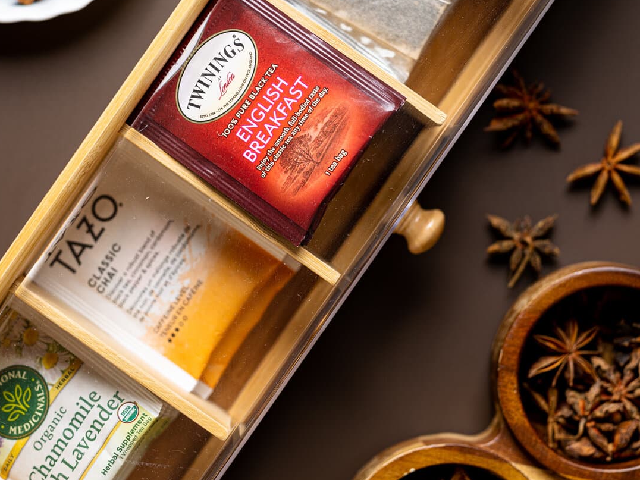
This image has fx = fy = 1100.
How broad is the red tea packet at (x=264, y=111)? Round it. Tell me briefly.
Maybe 6 cm.
How far is the red tea packet at (x=264, y=111) from where the picture was taken? Round it. Answer in a sentence.
That's 33 cm.
